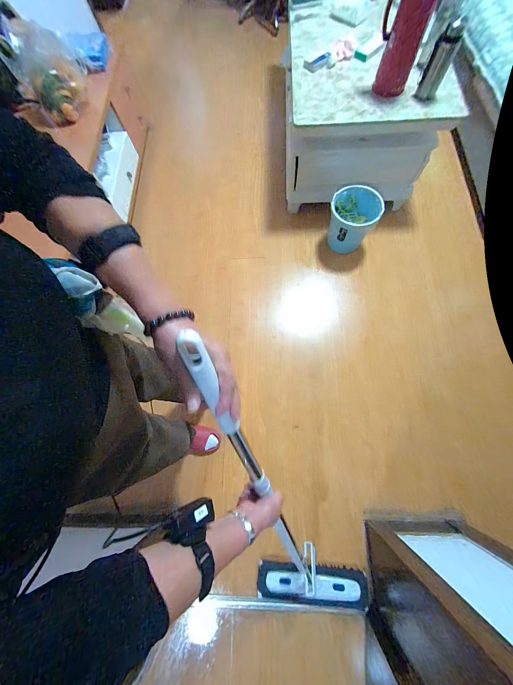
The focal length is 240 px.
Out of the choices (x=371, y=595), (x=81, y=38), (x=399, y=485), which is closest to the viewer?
(x=371, y=595)

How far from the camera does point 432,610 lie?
2.520ft

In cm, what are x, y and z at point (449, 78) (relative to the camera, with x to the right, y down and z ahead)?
(75.1, -102.9, 94.9)

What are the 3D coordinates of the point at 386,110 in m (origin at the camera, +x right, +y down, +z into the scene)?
(0.535, -0.958, 1.005)

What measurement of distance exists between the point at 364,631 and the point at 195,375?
1.481 meters

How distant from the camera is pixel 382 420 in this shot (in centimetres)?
110.2

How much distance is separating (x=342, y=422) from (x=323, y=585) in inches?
23.30

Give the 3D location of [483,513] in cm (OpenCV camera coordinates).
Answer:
(80.9, 61.1, 86.9)

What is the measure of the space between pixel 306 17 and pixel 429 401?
191.6cm

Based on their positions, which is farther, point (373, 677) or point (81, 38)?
point (81, 38)

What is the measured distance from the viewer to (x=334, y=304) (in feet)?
4.135

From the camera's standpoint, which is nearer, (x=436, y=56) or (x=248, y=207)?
(x=436, y=56)

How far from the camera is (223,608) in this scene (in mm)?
910

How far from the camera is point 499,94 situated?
4.044ft

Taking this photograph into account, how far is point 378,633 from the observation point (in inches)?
31.48

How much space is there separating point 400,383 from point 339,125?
1168 mm

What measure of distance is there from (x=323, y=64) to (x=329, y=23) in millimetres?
293

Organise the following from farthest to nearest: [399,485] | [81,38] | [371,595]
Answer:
[81,38] > [399,485] > [371,595]

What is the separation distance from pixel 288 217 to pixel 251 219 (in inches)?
9.05

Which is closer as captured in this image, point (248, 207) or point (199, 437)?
point (199, 437)

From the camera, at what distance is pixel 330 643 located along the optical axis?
101.5 cm

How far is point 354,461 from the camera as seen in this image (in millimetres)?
1070

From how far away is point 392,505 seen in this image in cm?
98.8
